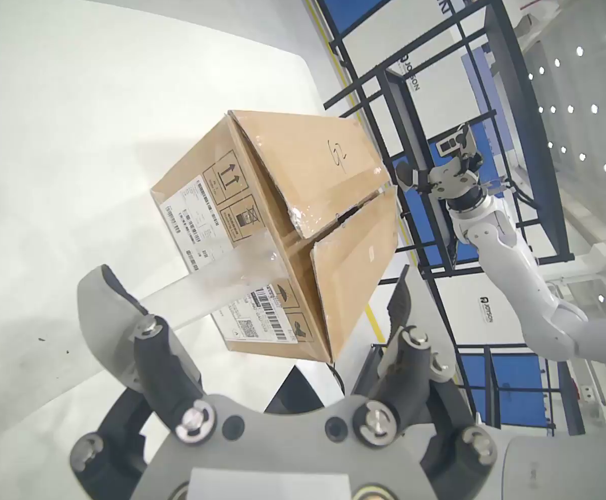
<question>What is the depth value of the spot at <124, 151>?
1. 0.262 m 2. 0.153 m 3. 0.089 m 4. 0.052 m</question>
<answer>1</answer>
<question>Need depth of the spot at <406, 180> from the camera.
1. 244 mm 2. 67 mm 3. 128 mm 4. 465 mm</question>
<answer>4</answer>
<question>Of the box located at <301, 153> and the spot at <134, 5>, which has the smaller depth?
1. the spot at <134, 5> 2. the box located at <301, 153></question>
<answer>2</answer>
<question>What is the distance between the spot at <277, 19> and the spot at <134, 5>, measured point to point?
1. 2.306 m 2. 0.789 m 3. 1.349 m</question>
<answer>3</answer>
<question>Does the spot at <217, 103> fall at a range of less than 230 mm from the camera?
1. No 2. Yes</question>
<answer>1</answer>
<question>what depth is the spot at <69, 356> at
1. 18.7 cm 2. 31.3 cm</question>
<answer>1</answer>
